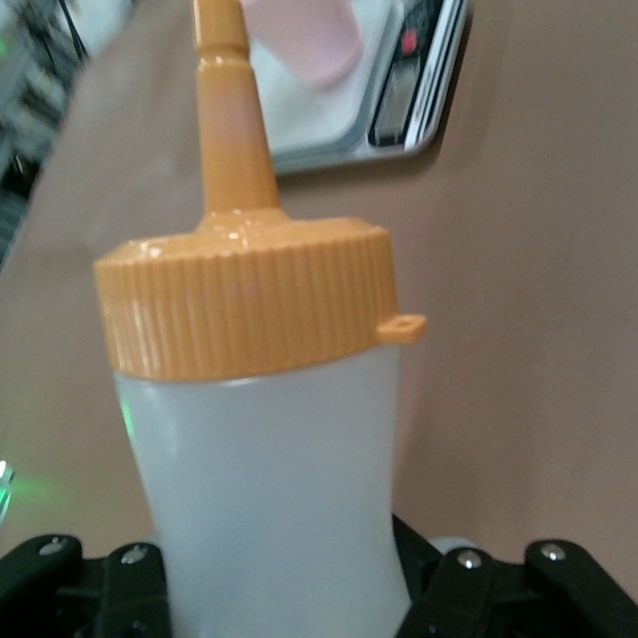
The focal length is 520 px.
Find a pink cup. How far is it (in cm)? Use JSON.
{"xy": [314, 36], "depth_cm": 33.5}
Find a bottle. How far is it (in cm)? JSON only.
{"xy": [255, 326], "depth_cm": 7.5}
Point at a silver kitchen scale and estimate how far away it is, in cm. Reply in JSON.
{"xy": [382, 112], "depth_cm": 34.4}
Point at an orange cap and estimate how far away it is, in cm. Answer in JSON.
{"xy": [261, 293], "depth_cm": 7.4}
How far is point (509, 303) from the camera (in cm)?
27.3
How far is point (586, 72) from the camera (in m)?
0.30
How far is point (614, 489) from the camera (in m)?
0.22
